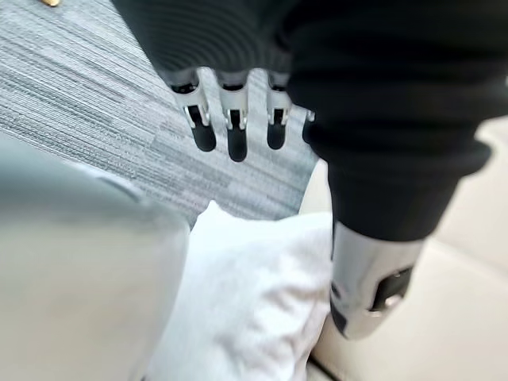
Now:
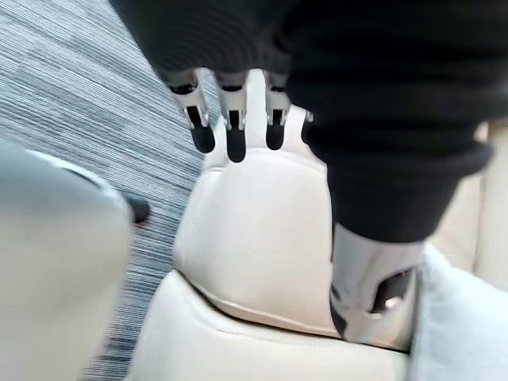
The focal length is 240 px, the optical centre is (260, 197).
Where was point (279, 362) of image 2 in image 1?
out of view
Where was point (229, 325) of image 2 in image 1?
out of view
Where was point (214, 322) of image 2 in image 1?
out of view
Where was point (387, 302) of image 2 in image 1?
on the gripper
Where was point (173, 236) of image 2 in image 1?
hidden
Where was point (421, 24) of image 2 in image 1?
on the gripper
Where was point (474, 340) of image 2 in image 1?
out of view
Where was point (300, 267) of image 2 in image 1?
out of view
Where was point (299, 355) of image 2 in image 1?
out of view
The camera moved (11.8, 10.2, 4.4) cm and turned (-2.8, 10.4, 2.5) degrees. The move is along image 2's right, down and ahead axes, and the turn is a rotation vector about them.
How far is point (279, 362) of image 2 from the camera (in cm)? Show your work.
Match in image 1: out of view, so can't triangulate
Estimated depth ~ 27.4 cm
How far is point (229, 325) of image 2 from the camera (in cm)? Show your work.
Match in image 1: out of view, so can't triangulate
Estimated depth ~ 27.5 cm
